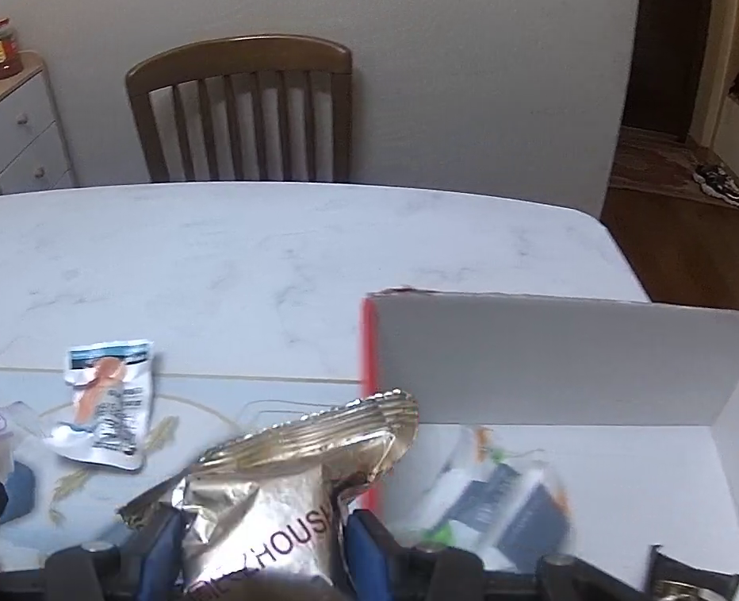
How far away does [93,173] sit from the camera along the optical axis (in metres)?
1.24

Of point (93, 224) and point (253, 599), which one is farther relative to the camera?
point (93, 224)

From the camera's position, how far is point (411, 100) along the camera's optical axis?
1136mm

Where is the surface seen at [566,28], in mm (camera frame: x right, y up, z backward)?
(400, 533, -1017)

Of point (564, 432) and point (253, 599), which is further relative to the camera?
point (564, 432)

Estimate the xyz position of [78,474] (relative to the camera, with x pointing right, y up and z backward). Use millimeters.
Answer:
(-183, -108, -327)

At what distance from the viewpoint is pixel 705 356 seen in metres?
0.32

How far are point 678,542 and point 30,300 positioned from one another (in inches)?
20.93

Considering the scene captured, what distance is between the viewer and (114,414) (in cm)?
35.3

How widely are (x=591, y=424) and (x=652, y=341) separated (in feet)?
0.25

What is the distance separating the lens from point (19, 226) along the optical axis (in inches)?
21.34

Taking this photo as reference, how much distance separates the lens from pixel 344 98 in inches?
42.97

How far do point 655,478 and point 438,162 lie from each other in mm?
973

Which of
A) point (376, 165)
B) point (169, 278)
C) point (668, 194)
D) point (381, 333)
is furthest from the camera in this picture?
point (668, 194)

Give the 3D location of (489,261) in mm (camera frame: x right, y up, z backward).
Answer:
(106, 35, -508)

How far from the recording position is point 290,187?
0.59 meters

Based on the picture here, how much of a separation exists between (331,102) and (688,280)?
128.5 centimetres

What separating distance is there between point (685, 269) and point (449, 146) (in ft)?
3.46

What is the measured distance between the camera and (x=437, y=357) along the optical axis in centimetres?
32.9

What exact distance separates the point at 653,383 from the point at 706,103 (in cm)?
276.4

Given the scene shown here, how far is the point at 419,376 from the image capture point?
338mm

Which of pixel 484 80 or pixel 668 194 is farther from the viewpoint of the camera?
pixel 668 194

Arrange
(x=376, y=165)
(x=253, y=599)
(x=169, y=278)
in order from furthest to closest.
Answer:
1. (x=376, y=165)
2. (x=169, y=278)
3. (x=253, y=599)
